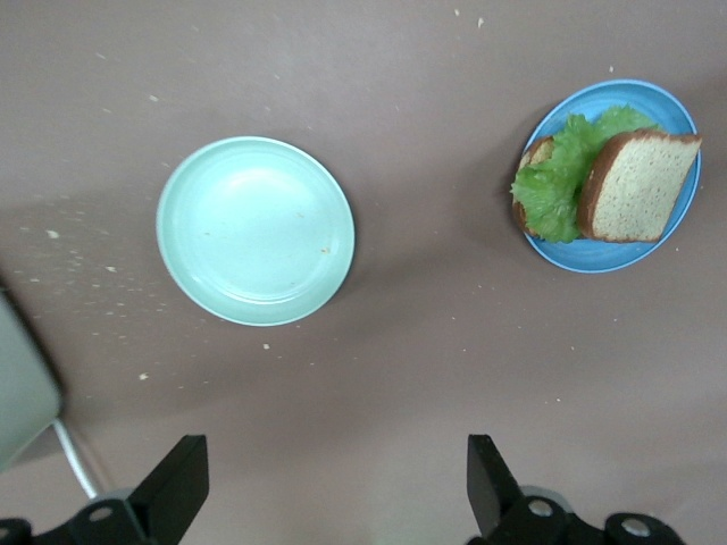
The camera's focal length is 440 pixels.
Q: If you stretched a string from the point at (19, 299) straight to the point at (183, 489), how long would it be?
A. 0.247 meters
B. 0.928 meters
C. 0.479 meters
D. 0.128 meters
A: C
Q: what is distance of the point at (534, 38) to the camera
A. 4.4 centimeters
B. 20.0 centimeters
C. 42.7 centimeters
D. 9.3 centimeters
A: C
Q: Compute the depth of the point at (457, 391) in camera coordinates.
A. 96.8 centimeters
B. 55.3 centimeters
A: B
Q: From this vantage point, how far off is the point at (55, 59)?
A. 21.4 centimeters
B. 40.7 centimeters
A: B
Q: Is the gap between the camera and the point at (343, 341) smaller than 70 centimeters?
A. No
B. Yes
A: B
